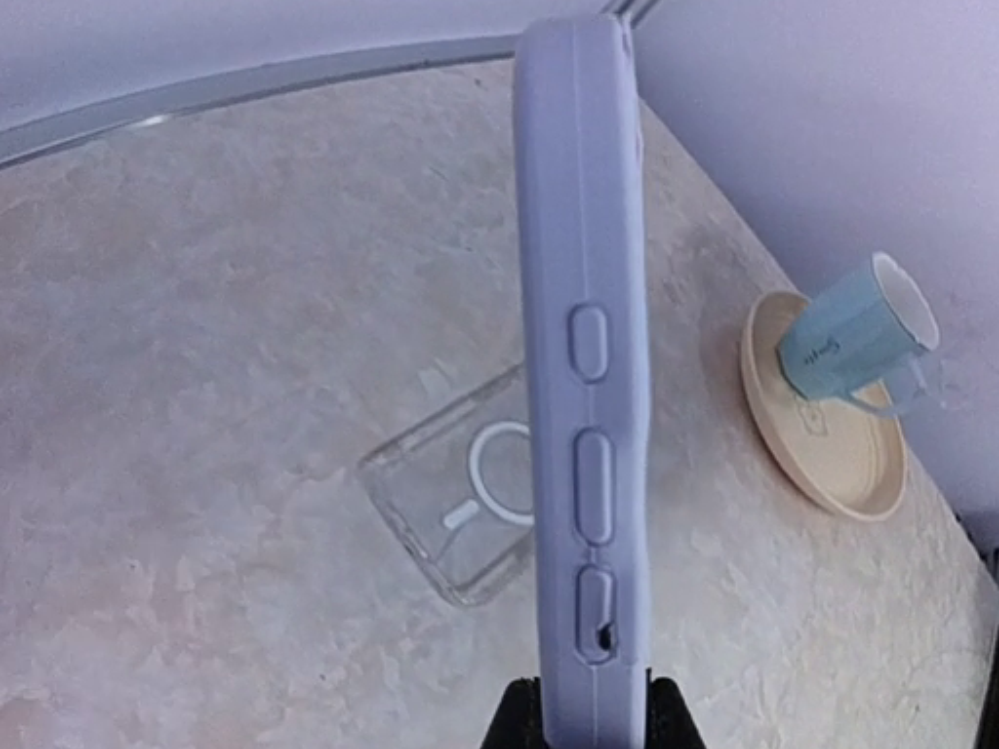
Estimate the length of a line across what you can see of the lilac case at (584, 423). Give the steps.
True size ~ 1.1 cm
Edge pixels: (531, 425), (648, 421)
Apparent size = sqrt((648 - 531)**2 + (425 - 421)**2) = 117 px
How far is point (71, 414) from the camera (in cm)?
22.2
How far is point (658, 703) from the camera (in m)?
0.08
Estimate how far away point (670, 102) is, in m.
0.71
